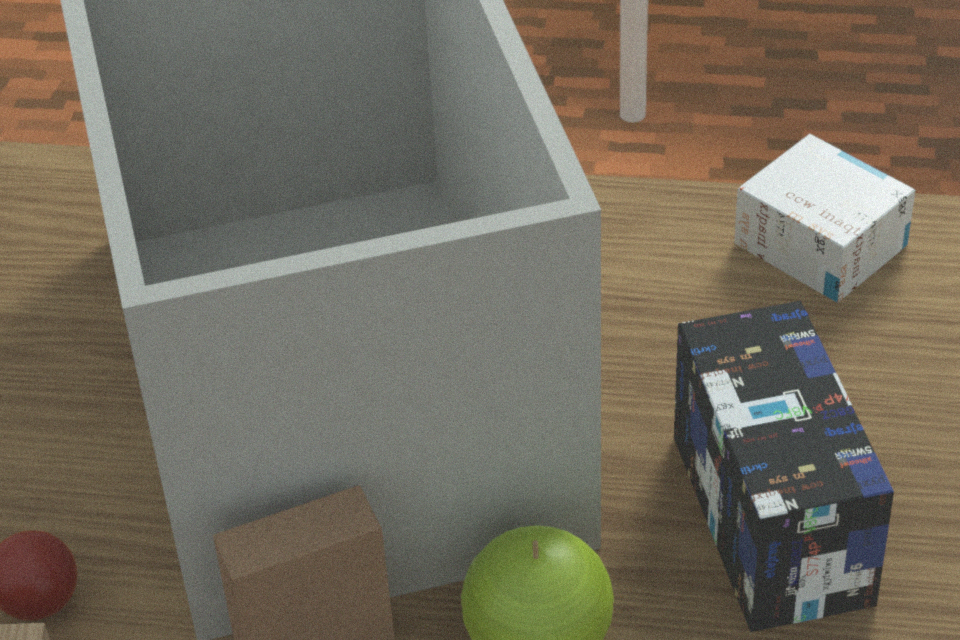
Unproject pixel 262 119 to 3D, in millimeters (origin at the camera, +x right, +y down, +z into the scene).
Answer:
(-121, -111, 1145)

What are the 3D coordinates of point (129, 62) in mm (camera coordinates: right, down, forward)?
(-186, -137, 1096)

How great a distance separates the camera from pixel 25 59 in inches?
92.76

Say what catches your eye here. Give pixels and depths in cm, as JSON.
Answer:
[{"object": "box", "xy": [823, 217], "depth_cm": 111.3}]

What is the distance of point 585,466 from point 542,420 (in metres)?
0.043

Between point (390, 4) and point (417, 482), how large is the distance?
11.83 inches

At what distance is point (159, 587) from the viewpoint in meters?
1.003

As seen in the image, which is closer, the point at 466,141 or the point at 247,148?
the point at 466,141

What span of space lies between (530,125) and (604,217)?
0.279m

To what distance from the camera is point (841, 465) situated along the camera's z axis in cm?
93.0

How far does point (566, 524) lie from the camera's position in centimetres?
99.0

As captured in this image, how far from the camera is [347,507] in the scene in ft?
2.984

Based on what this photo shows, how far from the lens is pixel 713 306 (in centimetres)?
112.7

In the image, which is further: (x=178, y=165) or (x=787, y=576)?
(x=178, y=165)

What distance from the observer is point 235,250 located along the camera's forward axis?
1171 millimetres

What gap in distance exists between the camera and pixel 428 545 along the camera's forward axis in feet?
3.194

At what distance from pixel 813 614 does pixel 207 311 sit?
0.330 m

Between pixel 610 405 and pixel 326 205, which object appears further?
pixel 326 205
